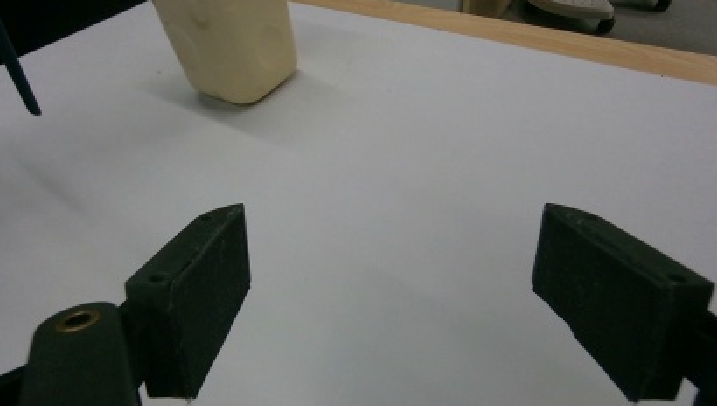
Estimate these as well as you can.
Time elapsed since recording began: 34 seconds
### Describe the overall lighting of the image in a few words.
Somewhat dim and even

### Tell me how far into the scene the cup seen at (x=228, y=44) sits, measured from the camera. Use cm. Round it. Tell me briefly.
The camera is 28 cm from the cup seen at (x=228, y=44).

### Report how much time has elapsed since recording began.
34 seconds

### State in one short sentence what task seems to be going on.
The gripper is open above a mostly bare table, but no specific task is clear.

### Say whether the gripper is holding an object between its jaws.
No, there is nothing between the jaws.

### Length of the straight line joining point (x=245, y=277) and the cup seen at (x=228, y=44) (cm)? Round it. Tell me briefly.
I'd say 24 cm.

